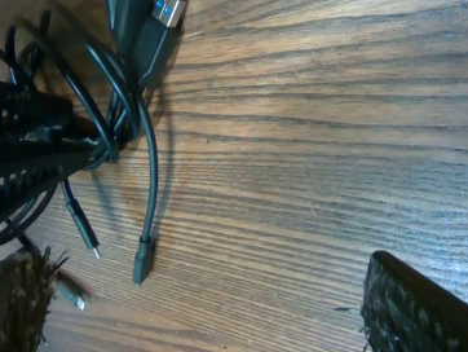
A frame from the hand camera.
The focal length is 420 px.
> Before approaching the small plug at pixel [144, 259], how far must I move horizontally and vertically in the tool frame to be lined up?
Move 4.1 cm left and 10.4 cm down.
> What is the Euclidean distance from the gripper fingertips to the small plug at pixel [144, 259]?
15.9 cm from the fingertips.
